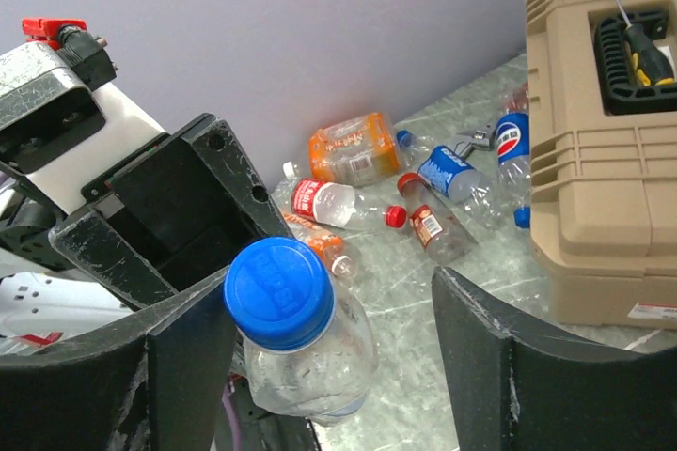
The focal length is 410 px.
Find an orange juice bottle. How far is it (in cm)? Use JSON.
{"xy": [354, 150], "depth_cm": 65.7}
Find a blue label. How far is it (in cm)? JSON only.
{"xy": [443, 164], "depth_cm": 60.9}
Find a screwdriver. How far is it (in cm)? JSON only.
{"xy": [653, 70], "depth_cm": 37.4}
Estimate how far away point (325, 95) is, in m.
0.69
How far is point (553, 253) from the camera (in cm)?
34.0
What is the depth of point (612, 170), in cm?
33.3
